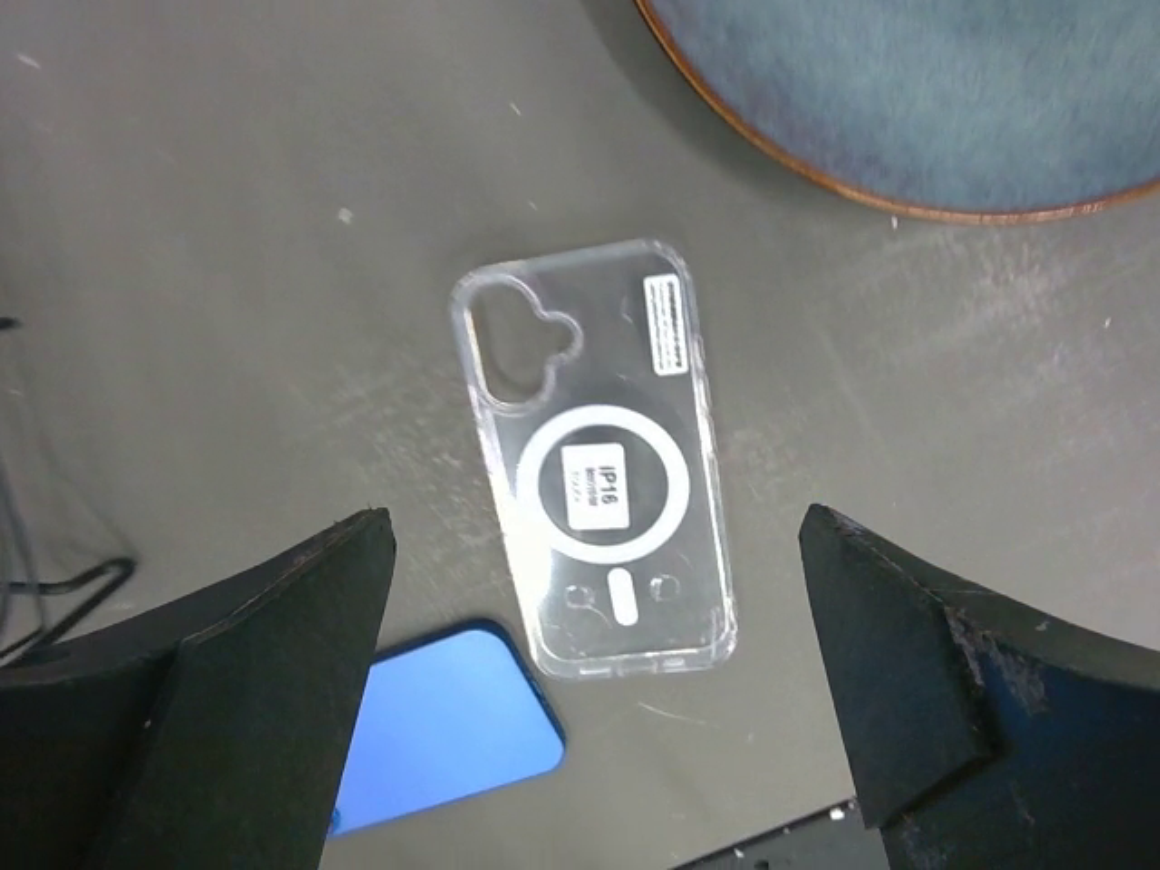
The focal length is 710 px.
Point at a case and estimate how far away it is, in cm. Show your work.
Location: (602, 463)
Edge pixels: (491, 484), (713, 447)
Span in pixels = sqrt((713 - 491)^2 + (484 - 447)^2) = 225 px
Actual span ≈ 7.7 cm
Depth = focal length * actual span / span in pixels = 710 * 7.7 / 225 = 24.3 cm
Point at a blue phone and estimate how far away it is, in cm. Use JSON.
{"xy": [457, 724], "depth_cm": 27.7}
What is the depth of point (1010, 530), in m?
0.24
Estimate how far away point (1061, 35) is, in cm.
18.0
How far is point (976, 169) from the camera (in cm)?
18.3
